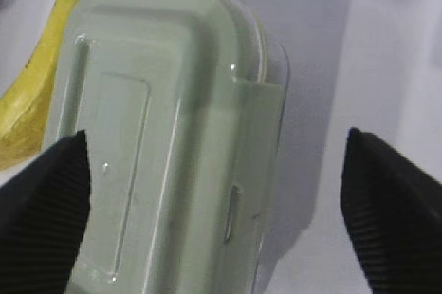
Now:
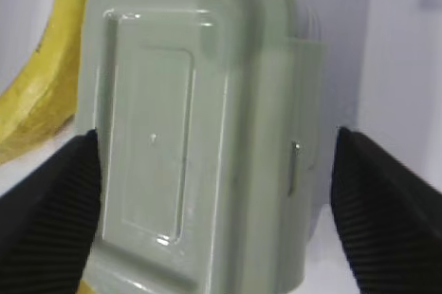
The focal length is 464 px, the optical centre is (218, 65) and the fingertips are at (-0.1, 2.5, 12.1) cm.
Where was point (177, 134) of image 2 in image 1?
[127, 166]
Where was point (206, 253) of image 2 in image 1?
out of view
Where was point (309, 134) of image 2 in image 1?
[257, 180]
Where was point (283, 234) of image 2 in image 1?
[215, 282]
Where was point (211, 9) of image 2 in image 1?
[171, 43]
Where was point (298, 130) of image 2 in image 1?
[242, 176]
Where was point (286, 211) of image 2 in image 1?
[222, 259]
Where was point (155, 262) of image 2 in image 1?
out of view
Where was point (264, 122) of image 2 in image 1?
[207, 163]
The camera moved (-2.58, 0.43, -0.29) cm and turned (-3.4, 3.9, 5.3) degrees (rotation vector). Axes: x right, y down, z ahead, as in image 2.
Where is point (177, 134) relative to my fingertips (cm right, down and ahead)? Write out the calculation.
Same point in image 1: (127, 166)
Lens distortion: small
Corrected for the turn = (127, 166) rotated by (3.4, -3.9, -5.3) degrees = (104, 148)
Shift in x = 104 - 177 = -73 px
Pixels from centre = 104 - 218 = -114 px
Depth = (focal length × move right - pixels from centre × move ahead) / shift = (464 × (-2.58) - (-114) × (-0.29)) / (-73) = (-1197.12 - 33.06) / (-73) = -1230.18 / (-73) = 16.9 cm
Right of the camera = (x - centre x) × depth / focal length = (177 - 218) × 16.9 / 464 = -1.5 cm
Down from the camera = (y - centre y) × depth / focal length = (134 - 65) × 16.9 / 464 = 2.5 cm
Offset = (right, down, depth) - fingertips = (-1.5, 2.5, 16.9) - (-0.1, 2.5, 12.1) = (-1.4, 0.0, 4.8) cm
If I closed now, would that point be between the fingertips? no
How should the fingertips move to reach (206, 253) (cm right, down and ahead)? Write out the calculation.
Same point in image 1: out of view, so can't triangulate
Depth by eye ≈ 15.9 cm
Right of the camera = (x - centre x) × depth / focal length = (206 - 218) × 15.9 / 464 = -0.4 cm
Down from the camera = (y - centre y) × depth / focal length = (253 - 65) × 15.9 / 464 = 6.4 cm
Offset = (right, down, depth) - fingertips = (-0.4, 6.4, 15.9) - (-0.1, 2.5, 12.1) = (-0.3, 3.9, 3.8) cm
If I closed now, would that point be between the fingertips? no
